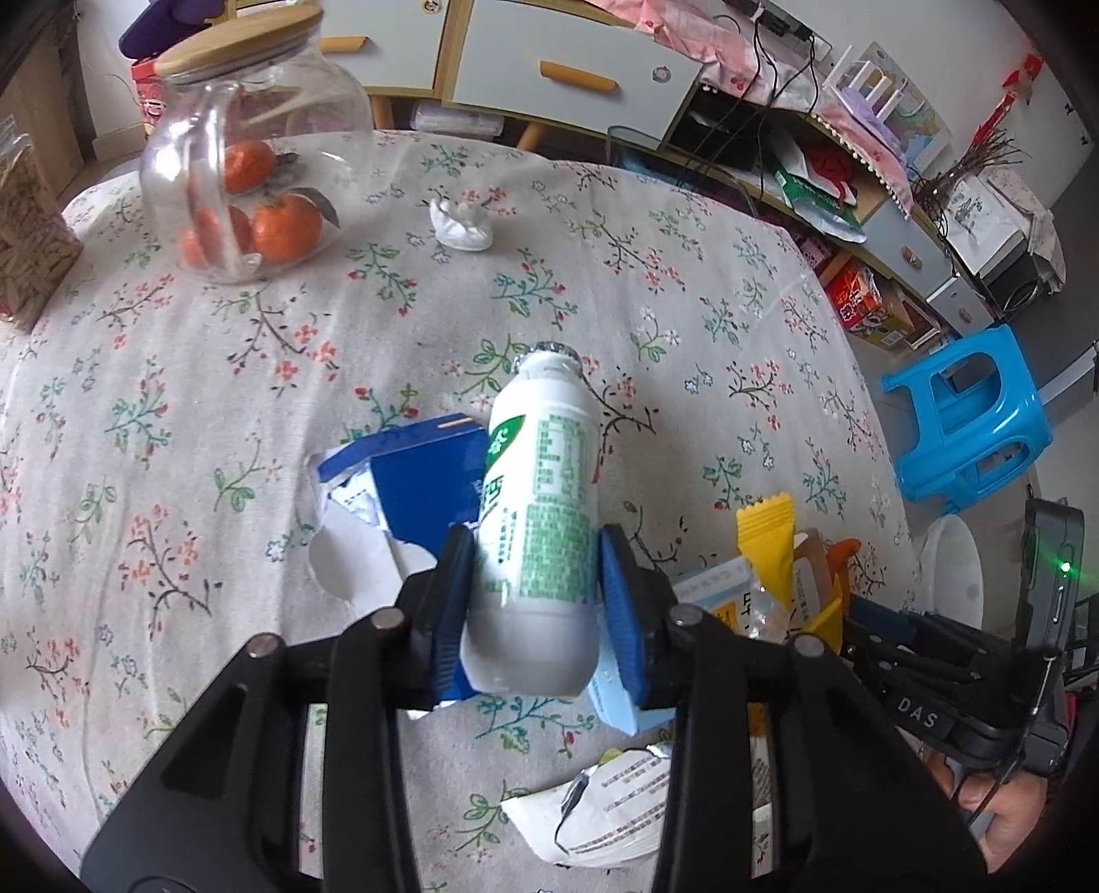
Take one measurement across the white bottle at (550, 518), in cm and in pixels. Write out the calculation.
Physical size ≈ 3.2 cm
Opposite edges: (479, 514), (597, 522)
Size in the image = √((597 − 479)² + (522 − 514)²) = 118 px
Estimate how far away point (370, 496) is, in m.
0.137
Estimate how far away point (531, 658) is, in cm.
8.3
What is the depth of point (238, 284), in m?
0.171
